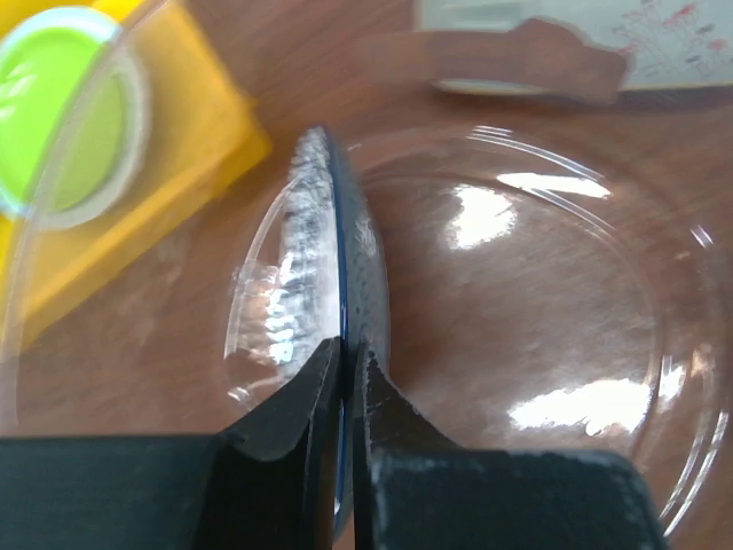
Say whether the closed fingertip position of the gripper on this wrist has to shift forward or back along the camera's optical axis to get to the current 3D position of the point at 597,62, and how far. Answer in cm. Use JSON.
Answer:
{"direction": "forward", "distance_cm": 5.4}

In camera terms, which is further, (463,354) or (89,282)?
(463,354)

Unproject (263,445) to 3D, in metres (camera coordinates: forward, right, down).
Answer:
(0.069, -0.017, 0.026)

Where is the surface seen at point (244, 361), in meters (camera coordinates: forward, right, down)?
(0.360, -0.104, 0.067)

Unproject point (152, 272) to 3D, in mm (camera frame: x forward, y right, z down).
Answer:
(378, -188, -6)

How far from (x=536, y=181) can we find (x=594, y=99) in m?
0.07

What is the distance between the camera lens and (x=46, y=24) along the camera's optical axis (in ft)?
1.17

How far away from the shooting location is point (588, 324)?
292mm

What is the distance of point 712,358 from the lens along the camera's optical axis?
0.897ft

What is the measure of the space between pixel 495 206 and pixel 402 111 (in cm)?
9.1

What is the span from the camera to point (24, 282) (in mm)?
232

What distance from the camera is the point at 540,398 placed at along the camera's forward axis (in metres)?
0.30

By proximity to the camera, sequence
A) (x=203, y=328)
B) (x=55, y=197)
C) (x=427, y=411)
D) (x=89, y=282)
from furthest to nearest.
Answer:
(x=203, y=328)
(x=427, y=411)
(x=89, y=282)
(x=55, y=197)

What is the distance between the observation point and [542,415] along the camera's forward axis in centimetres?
30.0

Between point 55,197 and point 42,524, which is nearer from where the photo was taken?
point 42,524

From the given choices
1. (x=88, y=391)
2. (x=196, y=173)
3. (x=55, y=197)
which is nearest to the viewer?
(x=55, y=197)

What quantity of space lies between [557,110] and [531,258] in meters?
0.10

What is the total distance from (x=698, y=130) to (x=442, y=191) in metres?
0.16

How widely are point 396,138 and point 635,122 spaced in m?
0.16

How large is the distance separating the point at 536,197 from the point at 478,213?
0.130ft

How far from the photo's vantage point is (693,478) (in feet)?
0.91

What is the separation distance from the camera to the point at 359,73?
1.088 feet

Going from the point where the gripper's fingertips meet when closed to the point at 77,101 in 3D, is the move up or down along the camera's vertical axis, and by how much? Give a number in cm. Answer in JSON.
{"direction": "up", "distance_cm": 10.9}

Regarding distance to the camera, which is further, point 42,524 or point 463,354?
point 463,354

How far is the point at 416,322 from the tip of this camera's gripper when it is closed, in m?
0.18

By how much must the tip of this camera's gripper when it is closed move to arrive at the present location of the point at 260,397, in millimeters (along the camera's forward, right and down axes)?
(209, -83, 70)

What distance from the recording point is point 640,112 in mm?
284
